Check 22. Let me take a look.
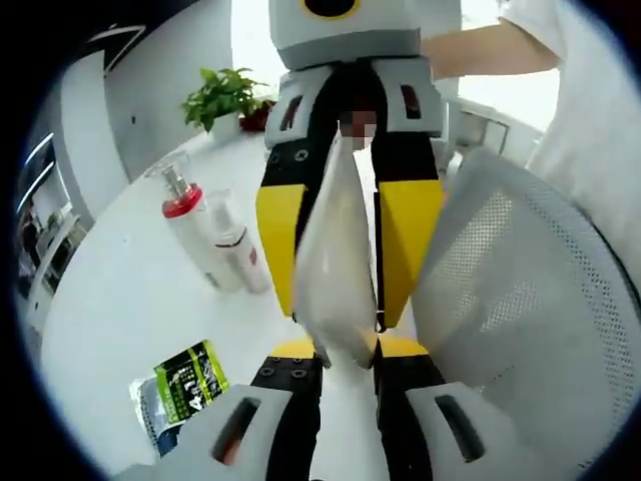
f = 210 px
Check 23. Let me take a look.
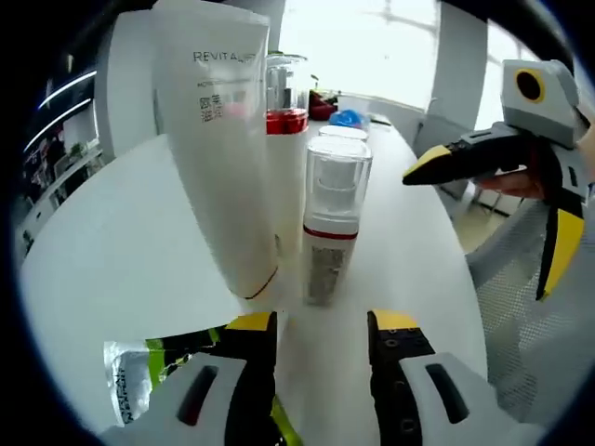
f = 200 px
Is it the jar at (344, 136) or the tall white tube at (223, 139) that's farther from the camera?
The jar, by depth.

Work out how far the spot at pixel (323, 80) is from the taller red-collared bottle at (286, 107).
Around 220.9 cm.

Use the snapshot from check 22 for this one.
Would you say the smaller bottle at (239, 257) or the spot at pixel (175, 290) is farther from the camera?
The spot at pixel (175, 290) is further.

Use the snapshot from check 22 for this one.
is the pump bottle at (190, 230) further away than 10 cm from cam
yes

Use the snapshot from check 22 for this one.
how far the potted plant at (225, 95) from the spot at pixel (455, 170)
My estimate is 105.9 cm.

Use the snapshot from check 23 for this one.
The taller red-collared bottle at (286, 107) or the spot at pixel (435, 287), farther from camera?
The spot at pixel (435, 287).

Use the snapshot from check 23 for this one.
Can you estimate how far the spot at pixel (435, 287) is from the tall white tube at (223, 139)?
Around 20.9 cm, point to point.

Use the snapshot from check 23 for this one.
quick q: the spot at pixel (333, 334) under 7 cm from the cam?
no

